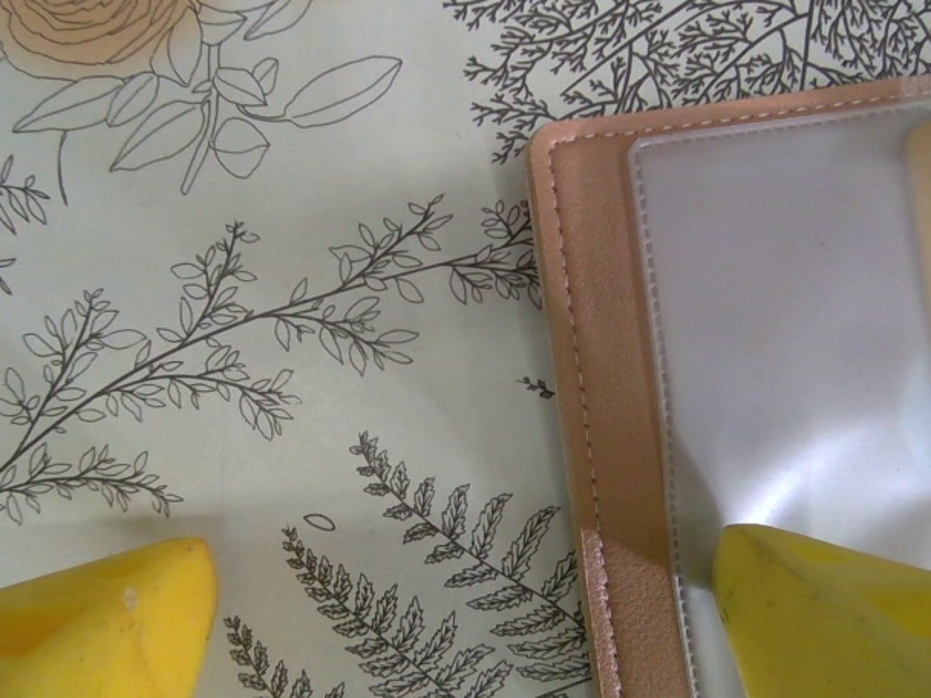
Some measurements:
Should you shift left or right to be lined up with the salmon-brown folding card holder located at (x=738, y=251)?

right

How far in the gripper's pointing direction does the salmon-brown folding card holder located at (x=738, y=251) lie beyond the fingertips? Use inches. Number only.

0.9

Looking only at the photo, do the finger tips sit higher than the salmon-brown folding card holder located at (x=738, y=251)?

no

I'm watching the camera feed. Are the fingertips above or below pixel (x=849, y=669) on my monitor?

above

